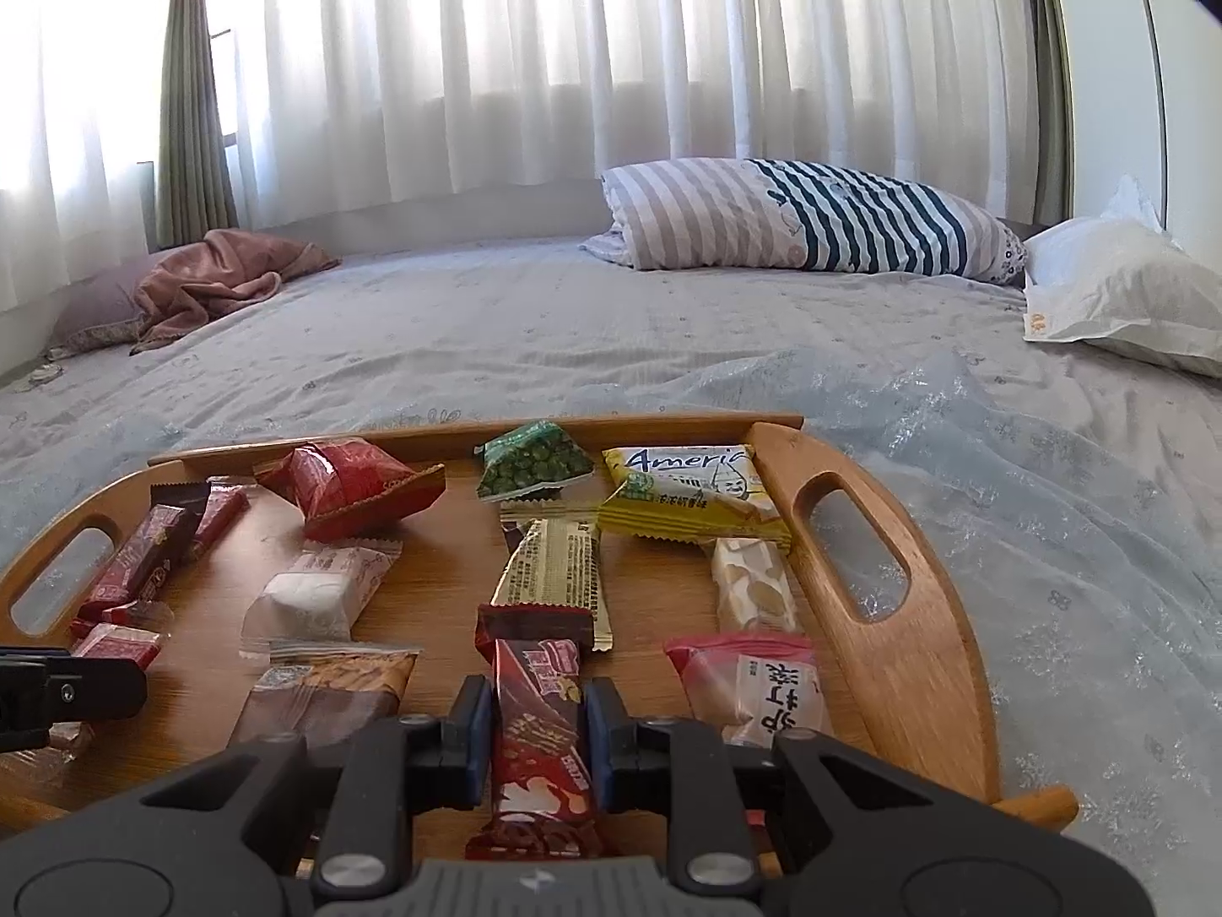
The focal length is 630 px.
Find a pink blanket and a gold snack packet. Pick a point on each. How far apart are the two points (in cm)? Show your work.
Pink blanket: at (235, 268), depth ≈ 111.5 cm
Gold snack packet: at (666, 508), depth ≈ 23.9 cm
Offset in the image plane ≈ 87.9 cm
Depth offset = 111.5 - 23.9 = 87.6 cm
Distance = sqrt(offset in the image plane^2 + depth offset^2) = sqrt(87.9^2 + 87.6^2) = 124.1 cm
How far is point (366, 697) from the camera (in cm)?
16.6
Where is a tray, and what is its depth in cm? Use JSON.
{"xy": [905, 684], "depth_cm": 15.6}
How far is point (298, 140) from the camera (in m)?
1.326
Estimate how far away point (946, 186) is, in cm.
120.2
